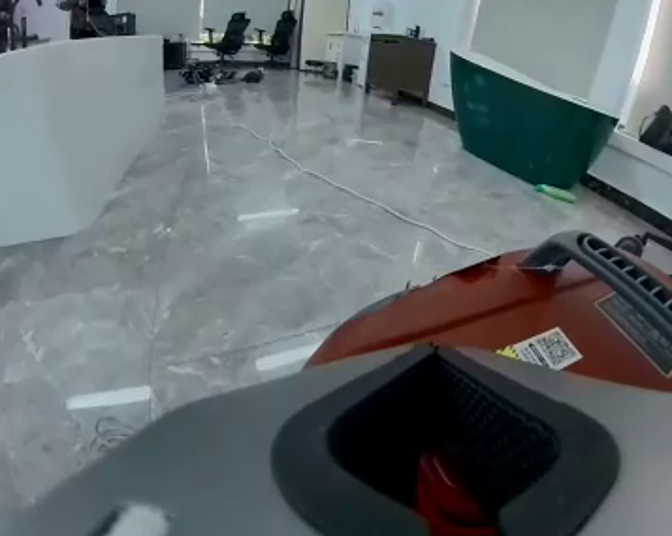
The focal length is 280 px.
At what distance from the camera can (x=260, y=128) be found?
1.721 m

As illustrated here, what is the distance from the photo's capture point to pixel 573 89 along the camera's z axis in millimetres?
1317

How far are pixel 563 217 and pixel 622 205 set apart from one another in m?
0.705

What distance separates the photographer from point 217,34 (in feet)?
15.188

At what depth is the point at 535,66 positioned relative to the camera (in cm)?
153.3

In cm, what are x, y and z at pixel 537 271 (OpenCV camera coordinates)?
(11.9, 0.7, 14.3)

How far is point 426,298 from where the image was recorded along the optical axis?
0.153m

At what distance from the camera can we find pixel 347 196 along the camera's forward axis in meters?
1.092

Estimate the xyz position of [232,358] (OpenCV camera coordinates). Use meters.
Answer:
(-0.212, 0.183, 0.597)

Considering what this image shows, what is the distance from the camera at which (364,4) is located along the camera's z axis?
359.2 centimetres

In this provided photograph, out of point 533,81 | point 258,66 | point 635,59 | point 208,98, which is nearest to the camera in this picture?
point 635,59

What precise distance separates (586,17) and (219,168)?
2593 millimetres

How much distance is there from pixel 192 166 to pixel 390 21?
3701 mm

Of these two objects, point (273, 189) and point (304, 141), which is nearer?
point (273, 189)

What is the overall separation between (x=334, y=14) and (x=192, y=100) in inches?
161.01

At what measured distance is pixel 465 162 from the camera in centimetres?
147.3

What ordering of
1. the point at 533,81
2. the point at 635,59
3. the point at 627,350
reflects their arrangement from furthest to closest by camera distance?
the point at 533,81, the point at 635,59, the point at 627,350

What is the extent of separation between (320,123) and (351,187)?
101.9cm

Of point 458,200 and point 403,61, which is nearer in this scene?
point 458,200

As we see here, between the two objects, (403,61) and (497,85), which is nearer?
(497,85)

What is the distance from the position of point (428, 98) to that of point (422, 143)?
1.685 metres

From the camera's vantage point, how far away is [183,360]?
58.8 centimetres

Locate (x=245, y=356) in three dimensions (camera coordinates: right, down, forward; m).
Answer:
(-0.185, 0.179, 0.600)
